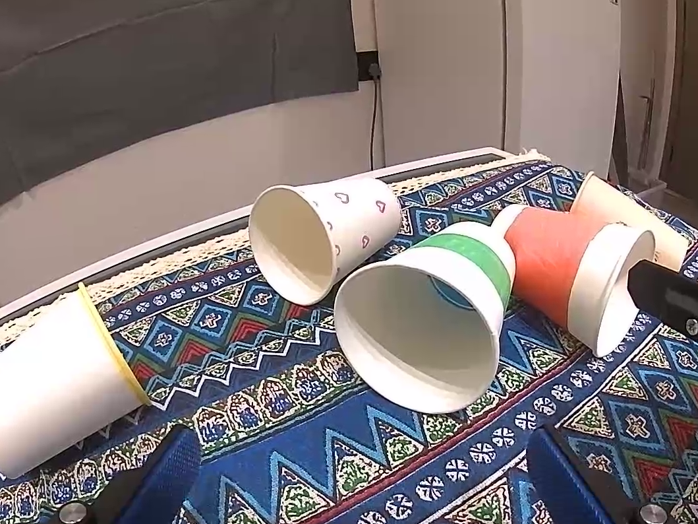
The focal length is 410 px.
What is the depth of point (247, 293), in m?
0.273
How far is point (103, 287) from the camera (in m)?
0.295
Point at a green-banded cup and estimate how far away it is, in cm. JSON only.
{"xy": [427, 312], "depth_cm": 20.3}
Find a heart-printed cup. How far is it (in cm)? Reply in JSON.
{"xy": [324, 233], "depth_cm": 23.5}
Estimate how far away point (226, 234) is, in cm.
35.0
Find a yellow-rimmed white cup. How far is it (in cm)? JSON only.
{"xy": [45, 385], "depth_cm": 13.6}
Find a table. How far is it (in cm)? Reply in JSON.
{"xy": [203, 227], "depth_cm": 36.9}
